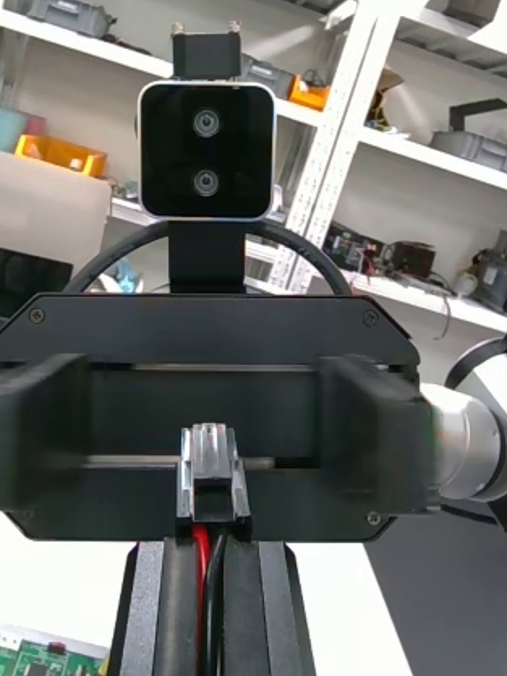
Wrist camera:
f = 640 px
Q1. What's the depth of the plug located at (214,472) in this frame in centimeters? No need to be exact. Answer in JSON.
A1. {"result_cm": 11}

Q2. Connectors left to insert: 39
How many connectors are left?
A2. 39 connectors

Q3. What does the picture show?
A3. It shows black robotic gripper hardware with a two-lens camera unit above it, in a workspace with white shelves behind.

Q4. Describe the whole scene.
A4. A black gripper assembly fills the middle of the view, with a two-lens camera unit mounted above it and a connector with red and black wires in front. Behind it are white shelves holding orange bins, grey cases and assorted electronics. Part of a green circuit board lies on a white surface at the lower left.

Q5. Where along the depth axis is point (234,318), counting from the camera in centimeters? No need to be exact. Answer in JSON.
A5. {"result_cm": 18}

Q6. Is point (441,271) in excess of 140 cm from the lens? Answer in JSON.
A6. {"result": true}

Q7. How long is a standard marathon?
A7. A standard marathon is about 42.2 kilometres long.

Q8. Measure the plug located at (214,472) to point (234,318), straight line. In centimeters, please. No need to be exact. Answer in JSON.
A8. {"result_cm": 7}

